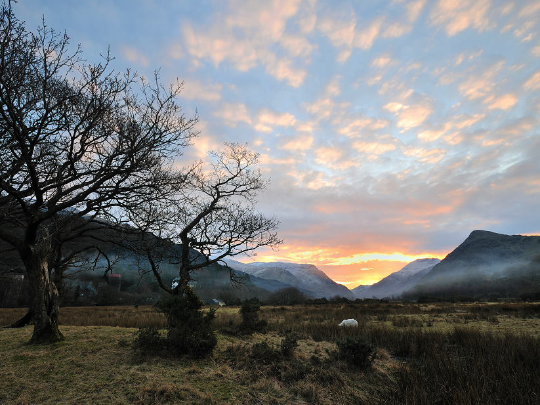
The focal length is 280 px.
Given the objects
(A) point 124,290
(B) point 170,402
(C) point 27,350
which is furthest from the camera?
(A) point 124,290

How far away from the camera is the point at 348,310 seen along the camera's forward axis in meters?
22.9

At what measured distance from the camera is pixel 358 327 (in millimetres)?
11751

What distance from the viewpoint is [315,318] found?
1788 centimetres

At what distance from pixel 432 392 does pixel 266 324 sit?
7.78 m

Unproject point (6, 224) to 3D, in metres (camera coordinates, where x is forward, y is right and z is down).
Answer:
(13.11, -13.36, 1.14)

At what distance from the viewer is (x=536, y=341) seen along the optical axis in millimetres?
7678

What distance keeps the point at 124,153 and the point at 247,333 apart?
7.68 m

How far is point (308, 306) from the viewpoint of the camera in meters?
30.8

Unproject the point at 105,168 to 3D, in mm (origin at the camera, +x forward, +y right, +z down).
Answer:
(7977, -4947, -1015)

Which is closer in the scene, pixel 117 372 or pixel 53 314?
pixel 117 372

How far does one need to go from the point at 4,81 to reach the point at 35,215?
3.37 meters

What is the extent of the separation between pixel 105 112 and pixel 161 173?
2.51 metres

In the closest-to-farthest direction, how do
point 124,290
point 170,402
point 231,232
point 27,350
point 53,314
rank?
point 170,402, point 27,350, point 53,314, point 231,232, point 124,290

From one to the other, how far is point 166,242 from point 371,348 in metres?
8.17

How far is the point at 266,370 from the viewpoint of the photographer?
576 centimetres

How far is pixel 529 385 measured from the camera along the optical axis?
428 cm

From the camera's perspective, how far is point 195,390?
174 inches

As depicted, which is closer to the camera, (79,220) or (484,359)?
(484,359)

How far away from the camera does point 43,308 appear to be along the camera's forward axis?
721 cm

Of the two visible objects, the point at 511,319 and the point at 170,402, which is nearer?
the point at 170,402

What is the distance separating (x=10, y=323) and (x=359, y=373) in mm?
19394

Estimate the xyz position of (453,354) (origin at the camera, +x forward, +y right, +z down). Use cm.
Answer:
(695, 439, 369)
